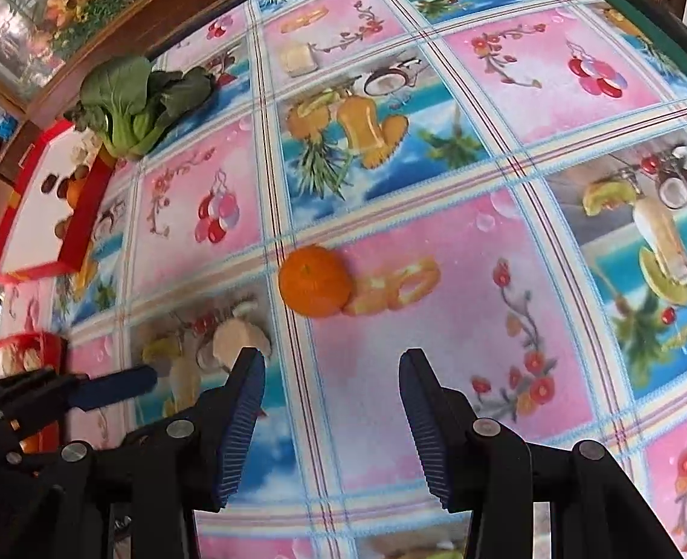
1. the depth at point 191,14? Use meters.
0.865 m
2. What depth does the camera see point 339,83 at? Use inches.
10.2 in
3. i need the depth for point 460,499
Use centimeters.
6.6 cm
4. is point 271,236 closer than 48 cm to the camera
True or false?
True
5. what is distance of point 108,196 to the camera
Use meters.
0.326 m
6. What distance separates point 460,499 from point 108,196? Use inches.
15.7 in
